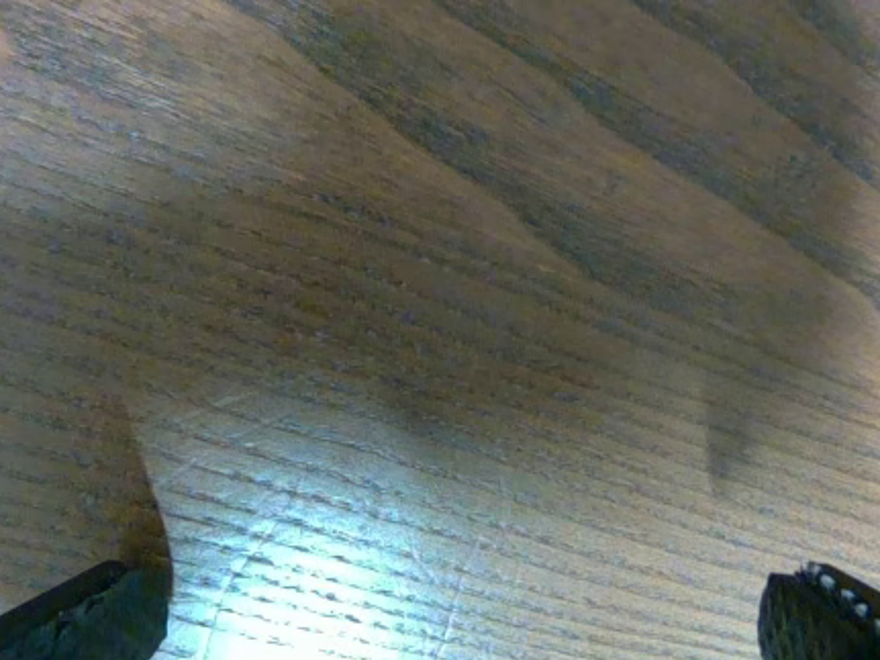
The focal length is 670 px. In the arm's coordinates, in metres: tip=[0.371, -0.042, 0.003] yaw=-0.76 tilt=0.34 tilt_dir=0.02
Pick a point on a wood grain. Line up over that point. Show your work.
Wood grain: pixel (578, 305)
Going straight down, the gripper lands at: (443, 560)
Offset right in the image: about 0.022 m
Offset up in the image: about 0.041 m
Image right, in the arm's axes = (cos(yaw), sin(yaw)) = (cos(-0.76), sin(-0.76)) = (0.725, -0.689)
Image up, in the arm's axes = (-sin(yaw), cos(yaw)) = (0.689, 0.725)
Move = offset right * image right + offset up * image up = 0.022 * (0.725, -0.689) + 0.041 * (0.689, 0.725) = (0.044, 0.015) m
New position = tip + move = (0.371, -0.042) + (0.044, 0.015) = (0.415, -0.027) m
Length of the move = sqrt(0.044^2 + 0.015^2) = 0.046 m
Already lined up (within 0.02 m)? 0.046 >= 0.02, so no
